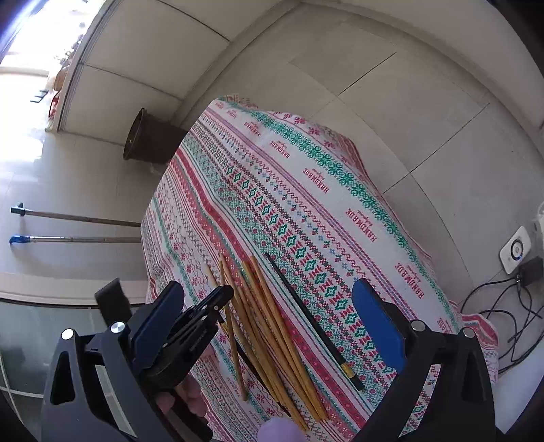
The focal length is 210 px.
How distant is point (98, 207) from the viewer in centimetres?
67.6

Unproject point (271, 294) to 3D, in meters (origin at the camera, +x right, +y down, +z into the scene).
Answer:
(0.004, 0.084, 0.244)

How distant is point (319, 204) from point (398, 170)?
303 millimetres

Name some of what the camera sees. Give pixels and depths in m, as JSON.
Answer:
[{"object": "black chopstick", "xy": [313, 322], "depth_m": 0.205}]

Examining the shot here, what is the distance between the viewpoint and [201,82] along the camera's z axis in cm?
86.3

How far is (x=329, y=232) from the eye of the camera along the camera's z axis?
0.208m

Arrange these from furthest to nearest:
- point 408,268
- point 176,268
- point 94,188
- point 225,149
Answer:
1. point 94,188
2. point 176,268
3. point 225,149
4. point 408,268

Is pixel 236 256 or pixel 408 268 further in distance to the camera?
pixel 236 256

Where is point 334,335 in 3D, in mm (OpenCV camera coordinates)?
(69, 115, 189)

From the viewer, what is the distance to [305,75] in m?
0.560

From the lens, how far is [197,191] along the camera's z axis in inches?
13.97

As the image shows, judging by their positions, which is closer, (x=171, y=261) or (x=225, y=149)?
(x=225, y=149)

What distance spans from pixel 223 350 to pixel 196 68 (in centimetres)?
113.1

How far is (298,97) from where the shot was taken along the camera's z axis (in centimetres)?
57.2

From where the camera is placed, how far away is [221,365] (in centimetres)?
29.2

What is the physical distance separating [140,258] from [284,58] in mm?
964

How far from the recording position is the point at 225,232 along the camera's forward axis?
1.011 feet

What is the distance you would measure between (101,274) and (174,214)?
1.475ft
